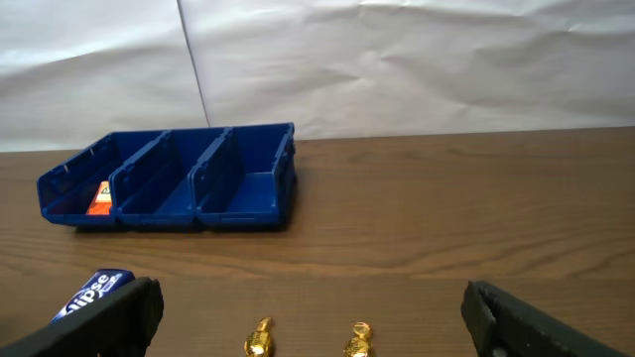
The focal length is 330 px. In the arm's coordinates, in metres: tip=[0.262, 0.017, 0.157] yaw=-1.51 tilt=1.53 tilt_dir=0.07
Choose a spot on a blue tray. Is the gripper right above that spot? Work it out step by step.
Blue tray: at (208, 177)
Going straight down, the gripper lands: below the image
Gap right in the image ≈ -0.147 m
Gap up in the image ≈ 0.270 m
Image right, in the arm's axes = (cos(yaw), sin(yaw)) = (cos(-1.51), sin(-1.51)) = (0.061, -0.998)
Image up, in the arm's axes = (-sin(yaw), cos(yaw)) = (0.998, 0.061)
Move = gap right · image right + gap up · image up = -0.147 · (0.061, -0.998) + 0.270 · (0.998, 0.061) = (0.260, 0.163) m
Target = tip + move = (0.262, 0.017) + (0.260, 0.163) = (0.522, 0.180) m
Length of the move = √(0.260² + 0.163²) = 0.307 m
Lined up (within 0.02 m)? 0.307 ≥ 0.02, so no
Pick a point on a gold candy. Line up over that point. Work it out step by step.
Gold candy: at (259, 343)
Going straight down, the gripper lands: below the image
Gap right in the image ≈ -0.060 m
Gap up in the image ≈ 0.082 m
Image right, in the arm's axes = (cos(yaw), sin(yaw)) = (cos(-1.51), sin(-1.51)) = (0.061, -0.998)
Image up, in the arm's axes = (-sin(yaw), cos(yaw)) = (0.998, 0.061)
Move = gap right · image right + gap up · image up = -0.060 · (0.061, -0.998) + 0.082 · (0.998, 0.061) = (0.078, 0.065) m
Target = tip + move = (0.262, 0.017) + (0.078, 0.065) = (0.340, 0.082) m
Length of the move = √(0.078² + 0.065²) = 0.102 m
Lined up before moving (within 0.02 m)? 0.102 ≥ 0.02, so no
